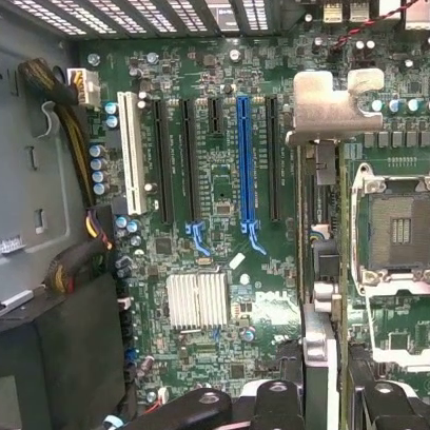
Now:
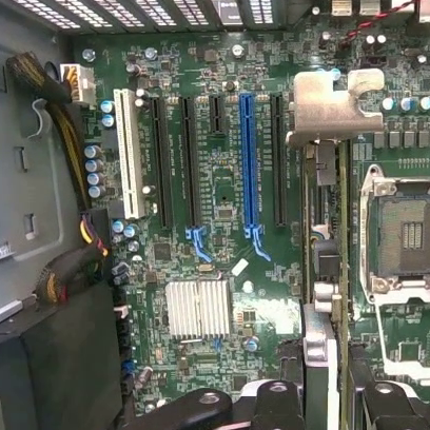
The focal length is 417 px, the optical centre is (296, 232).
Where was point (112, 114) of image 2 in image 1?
[116, 115]
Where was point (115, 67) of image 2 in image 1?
[118, 71]
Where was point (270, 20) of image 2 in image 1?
[265, 27]
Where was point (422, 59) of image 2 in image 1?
[409, 63]
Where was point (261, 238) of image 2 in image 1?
[257, 233]
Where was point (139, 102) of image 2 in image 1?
[141, 104]
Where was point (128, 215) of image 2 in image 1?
[130, 211]
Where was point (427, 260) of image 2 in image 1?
[415, 254]
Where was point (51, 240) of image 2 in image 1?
[58, 234]
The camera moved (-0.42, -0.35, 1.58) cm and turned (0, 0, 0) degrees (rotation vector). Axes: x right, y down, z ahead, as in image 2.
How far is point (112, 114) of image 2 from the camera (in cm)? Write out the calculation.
Match in image 1: (116, 115)
Lens distortion: small
With the camera's turn undone = (116, 115) rotated by (0, 0, 0) degrees = (116, 115)
Parallax in x = 116 - 112 = 4 px, too small to triangulate
Depth: about 28.1 cm
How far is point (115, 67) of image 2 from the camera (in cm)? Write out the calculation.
Match in image 1: (118, 71)
Lens distortion: small
With the camera's turn undone = (118, 71) rotated by (0, 0, 0) degrees = (118, 71)
Parallax in y = 71 - 67 = 4 px, too small to triangulate
Depth: about 27.8 cm
